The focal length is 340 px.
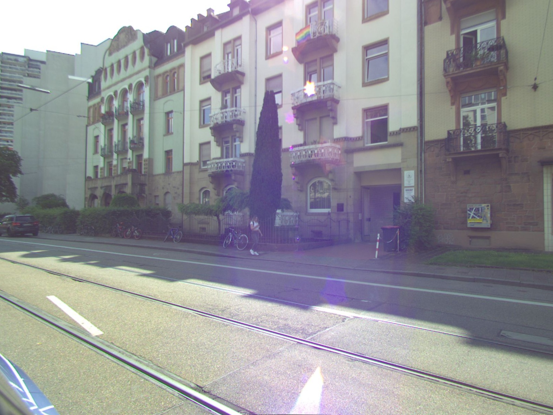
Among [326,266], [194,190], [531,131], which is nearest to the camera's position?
[326,266]

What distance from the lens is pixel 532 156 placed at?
1385 cm

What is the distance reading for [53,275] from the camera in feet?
29.9

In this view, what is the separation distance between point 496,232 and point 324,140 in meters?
10.1

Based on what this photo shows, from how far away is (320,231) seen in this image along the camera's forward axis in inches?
787

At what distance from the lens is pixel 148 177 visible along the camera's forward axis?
107 feet

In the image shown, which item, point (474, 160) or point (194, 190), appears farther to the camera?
point (194, 190)

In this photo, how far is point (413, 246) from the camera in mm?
14190

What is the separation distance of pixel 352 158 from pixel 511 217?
813 cm

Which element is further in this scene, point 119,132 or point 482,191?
point 119,132

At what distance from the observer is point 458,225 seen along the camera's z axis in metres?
15.6

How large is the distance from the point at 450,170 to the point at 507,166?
2.32 m

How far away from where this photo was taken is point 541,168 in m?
13.7

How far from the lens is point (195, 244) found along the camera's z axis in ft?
60.8

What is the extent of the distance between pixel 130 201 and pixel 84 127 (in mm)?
27463

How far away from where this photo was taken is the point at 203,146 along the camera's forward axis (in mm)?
28601

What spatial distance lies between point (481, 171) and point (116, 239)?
21.7 m

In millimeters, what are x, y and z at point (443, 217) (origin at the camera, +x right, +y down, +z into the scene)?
(7950, 435, 16084)

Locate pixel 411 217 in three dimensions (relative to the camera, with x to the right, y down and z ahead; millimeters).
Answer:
(5809, 399, 14556)

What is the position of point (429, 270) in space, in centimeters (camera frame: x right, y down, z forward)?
(447, 179, 985)

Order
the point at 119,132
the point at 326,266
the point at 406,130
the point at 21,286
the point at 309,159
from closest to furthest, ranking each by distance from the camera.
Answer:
the point at 21,286
the point at 326,266
the point at 406,130
the point at 309,159
the point at 119,132

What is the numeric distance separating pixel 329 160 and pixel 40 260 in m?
13.6

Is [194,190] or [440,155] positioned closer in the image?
[440,155]
